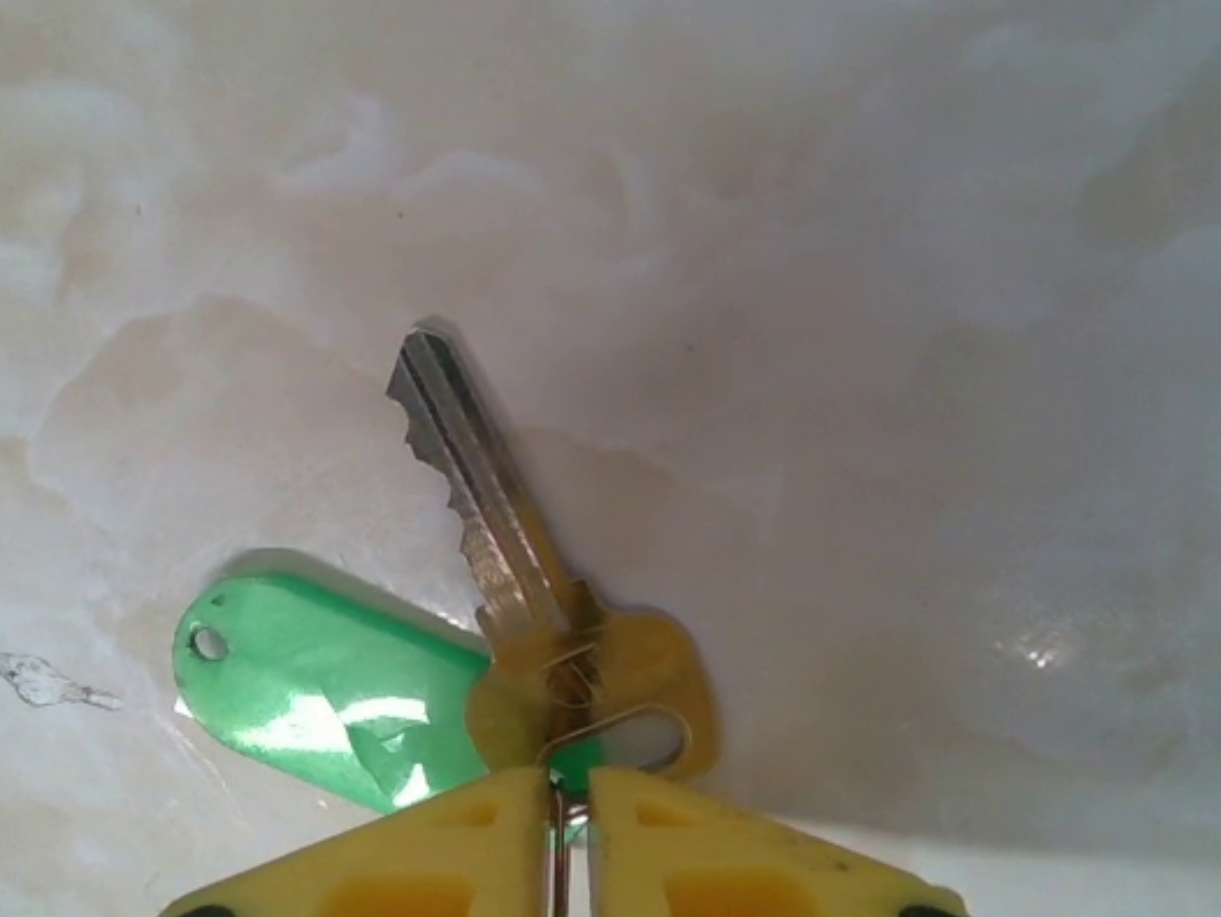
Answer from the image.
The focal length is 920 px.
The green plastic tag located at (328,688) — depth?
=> about 99mm
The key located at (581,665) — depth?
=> about 93mm
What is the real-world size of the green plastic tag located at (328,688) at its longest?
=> about 34mm
